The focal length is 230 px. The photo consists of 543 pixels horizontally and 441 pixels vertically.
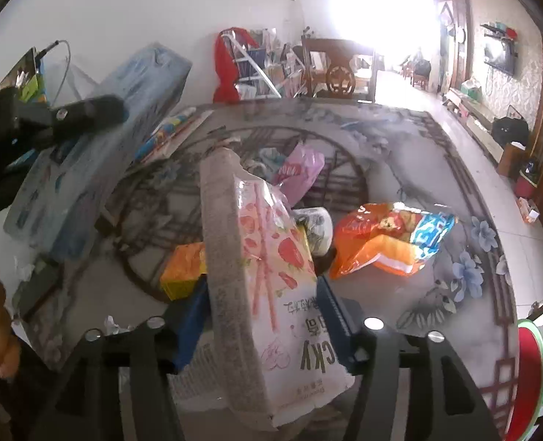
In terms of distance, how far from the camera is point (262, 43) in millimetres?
1164

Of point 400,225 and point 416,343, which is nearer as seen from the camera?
point 416,343

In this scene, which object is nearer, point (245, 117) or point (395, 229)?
point (395, 229)

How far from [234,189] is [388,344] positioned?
0.316 feet

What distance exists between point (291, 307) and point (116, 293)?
270 millimetres

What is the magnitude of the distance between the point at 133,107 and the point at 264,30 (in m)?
1.629

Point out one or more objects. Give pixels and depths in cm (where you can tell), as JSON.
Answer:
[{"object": "small orange box", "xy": [183, 266]}, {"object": "pink-and-white Pocky snack box", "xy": [274, 270], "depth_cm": 10.4}, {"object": "patterned roll", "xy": [315, 226], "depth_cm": 22.1}, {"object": "table", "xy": [392, 153], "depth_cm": 37.7}, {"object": "orange snack bag", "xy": [385, 237], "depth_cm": 20.0}, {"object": "pink wrapper", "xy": [300, 171], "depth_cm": 31.2}]

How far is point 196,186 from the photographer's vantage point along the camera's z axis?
0.376m

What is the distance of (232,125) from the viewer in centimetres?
54.4

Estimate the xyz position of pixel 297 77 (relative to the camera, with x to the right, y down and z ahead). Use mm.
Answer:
(196, -1050, 1419)

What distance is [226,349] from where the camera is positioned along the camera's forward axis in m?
0.080

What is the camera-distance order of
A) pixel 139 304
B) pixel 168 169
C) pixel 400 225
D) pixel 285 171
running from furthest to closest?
pixel 168 169, pixel 285 171, pixel 139 304, pixel 400 225

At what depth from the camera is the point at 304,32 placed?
2537 millimetres

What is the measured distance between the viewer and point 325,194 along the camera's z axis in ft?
1.047

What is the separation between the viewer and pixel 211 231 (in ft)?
0.344

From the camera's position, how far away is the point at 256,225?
110mm

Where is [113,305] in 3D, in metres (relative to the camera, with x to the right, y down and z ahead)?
(-0.209, 0.113, 0.230)

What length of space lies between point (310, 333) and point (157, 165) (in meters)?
0.496
